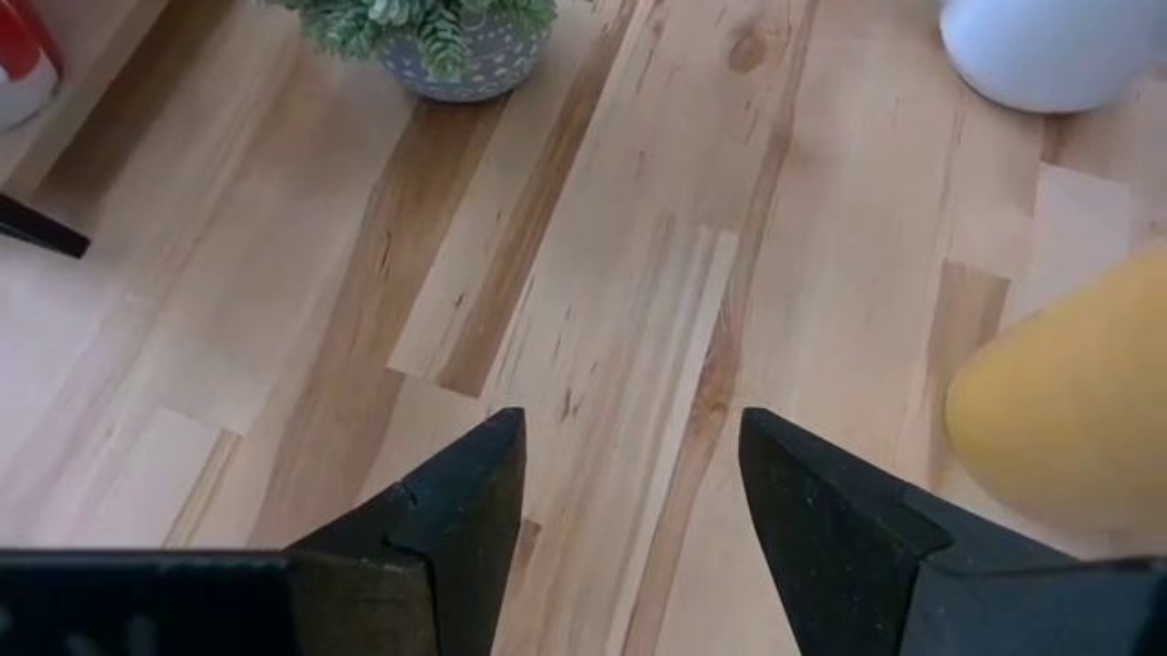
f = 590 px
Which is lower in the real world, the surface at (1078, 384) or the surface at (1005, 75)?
surface at (1005, 75)
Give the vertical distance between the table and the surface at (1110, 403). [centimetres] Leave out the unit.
8.7
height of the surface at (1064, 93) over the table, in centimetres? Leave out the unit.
2.0
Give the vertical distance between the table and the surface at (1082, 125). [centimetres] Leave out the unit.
0.0
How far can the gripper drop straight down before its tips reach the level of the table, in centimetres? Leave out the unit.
14.1
